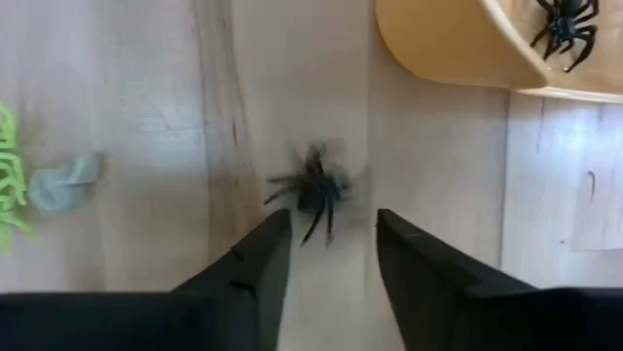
**how far away is the orange tray located at (x=467, y=44) from the camera in this shot
Tell me briefly.**
Looks like 0.059 meters.

**Tell me whether the surface at (x=456, y=128) is closer to the camera than the surface at (x=387, y=254).**
No.

**whether the surface at (x=200, y=62) is farther from the viewer than the surface at (x=460, y=248)**
No.

**Can you tell how far the surface at (x=546, y=127) is from the camera? Tell me briefly.**
Looks like 0.118 meters.

